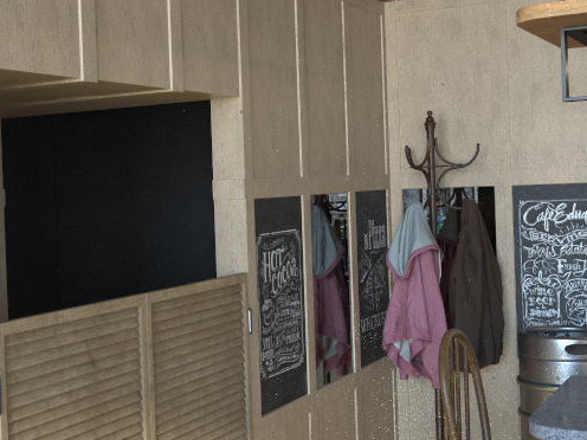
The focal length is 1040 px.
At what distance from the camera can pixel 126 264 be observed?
16.4ft

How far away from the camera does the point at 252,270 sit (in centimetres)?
368

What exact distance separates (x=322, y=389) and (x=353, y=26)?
1586 mm

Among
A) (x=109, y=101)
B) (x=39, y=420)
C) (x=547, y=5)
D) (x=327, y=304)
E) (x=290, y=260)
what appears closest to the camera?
(x=39, y=420)

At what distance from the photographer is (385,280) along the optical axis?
503 cm

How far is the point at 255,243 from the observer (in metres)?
3.70

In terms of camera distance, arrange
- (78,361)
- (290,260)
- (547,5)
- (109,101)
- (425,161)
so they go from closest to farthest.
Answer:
1. (78,361)
2. (547,5)
3. (109,101)
4. (290,260)
5. (425,161)

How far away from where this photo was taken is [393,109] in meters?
5.08

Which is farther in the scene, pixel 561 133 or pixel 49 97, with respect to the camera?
pixel 561 133

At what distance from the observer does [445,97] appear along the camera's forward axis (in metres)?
4.99

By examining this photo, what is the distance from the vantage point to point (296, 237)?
4.07m

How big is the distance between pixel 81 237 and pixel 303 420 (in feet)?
5.32

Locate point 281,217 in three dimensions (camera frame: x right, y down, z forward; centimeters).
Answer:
(-5, -1, 393)

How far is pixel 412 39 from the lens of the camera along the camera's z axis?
5.04 metres

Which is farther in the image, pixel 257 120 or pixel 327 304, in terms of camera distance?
pixel 327 304

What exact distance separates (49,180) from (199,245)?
87cm

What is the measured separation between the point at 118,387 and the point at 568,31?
1733mm

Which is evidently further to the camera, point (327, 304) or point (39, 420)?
point (327, 304)

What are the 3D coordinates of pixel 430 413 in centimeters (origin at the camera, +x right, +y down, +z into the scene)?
(62, 90, 509)

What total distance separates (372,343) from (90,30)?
98.7 inches

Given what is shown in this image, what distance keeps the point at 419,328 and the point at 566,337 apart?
0.56 metres

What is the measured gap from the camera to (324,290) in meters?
4.33

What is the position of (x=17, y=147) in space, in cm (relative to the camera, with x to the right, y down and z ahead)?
(-131, -35, 486)
